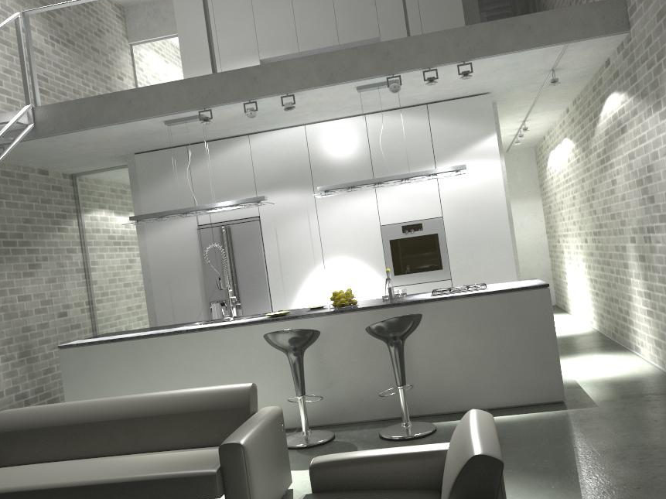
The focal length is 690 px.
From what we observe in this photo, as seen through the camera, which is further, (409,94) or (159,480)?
(409,94)

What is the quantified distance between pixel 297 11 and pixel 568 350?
19.9ft

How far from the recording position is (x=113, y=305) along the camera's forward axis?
8.98 metres

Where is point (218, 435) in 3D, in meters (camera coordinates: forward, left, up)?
(4.23, 0.70, -1.14)

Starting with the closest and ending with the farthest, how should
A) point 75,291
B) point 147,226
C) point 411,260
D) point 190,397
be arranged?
point 190,397 < point 411,260 < point 147,226 < point 75,291

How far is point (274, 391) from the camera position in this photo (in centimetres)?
597

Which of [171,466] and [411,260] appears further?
[411,260]

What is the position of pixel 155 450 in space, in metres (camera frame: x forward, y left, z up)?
(4.29, 1.10, -1.25)

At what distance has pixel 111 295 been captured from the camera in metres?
8.98

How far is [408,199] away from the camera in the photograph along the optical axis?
7.65 m

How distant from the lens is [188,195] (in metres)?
8.10

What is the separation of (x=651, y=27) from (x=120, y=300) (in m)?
6.83

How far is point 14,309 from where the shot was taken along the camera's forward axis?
753cm

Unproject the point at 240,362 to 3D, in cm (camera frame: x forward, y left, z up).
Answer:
(603, 81, -99)

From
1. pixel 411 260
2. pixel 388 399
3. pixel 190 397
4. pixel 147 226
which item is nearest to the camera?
pixel 190 397

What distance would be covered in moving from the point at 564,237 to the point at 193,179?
6013 millimetres

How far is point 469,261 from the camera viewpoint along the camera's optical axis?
7535mm

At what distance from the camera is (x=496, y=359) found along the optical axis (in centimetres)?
564

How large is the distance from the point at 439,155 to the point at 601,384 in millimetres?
2974

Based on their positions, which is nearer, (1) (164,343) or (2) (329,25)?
(1) (164,343)

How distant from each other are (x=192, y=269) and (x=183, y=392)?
150 inches

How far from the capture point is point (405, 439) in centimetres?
510

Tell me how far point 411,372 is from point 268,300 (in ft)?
8.51
